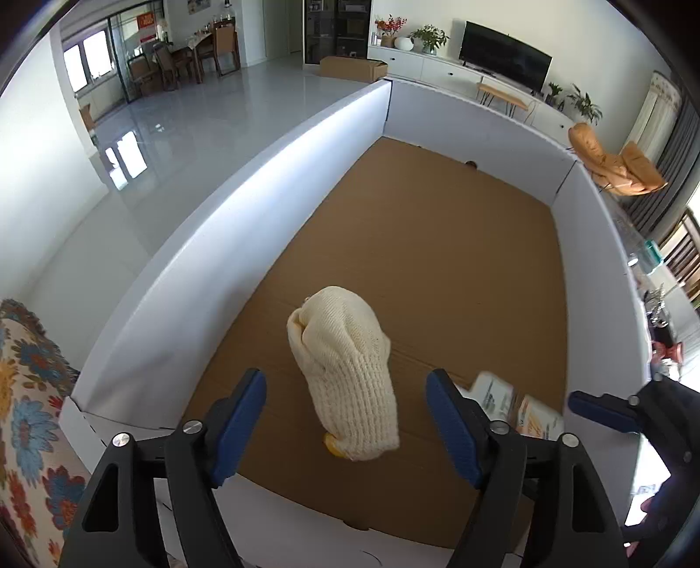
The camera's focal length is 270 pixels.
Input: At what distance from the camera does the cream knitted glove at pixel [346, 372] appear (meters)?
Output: 0.12 m from the camera.
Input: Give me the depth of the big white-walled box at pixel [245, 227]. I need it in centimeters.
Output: Its depth is about 17 cm.
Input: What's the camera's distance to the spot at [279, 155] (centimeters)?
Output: Estimated at 17 cm.
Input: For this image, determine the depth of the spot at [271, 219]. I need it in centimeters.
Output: About 20 cm from the camera.
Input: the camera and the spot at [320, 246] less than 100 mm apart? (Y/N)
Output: N
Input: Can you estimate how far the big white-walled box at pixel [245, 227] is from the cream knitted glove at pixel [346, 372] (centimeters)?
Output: Roughly 12 cm in a straight line.
